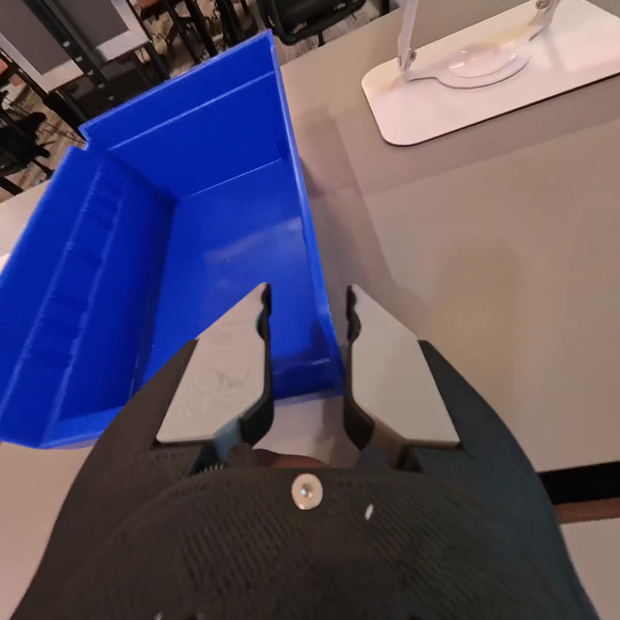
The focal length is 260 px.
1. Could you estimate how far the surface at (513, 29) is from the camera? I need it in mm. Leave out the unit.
279
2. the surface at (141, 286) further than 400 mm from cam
No
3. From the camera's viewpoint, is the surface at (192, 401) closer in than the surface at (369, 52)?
Yes
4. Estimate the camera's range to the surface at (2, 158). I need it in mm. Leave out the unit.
1802
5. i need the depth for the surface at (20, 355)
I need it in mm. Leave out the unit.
170
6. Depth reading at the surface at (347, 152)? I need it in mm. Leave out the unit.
283
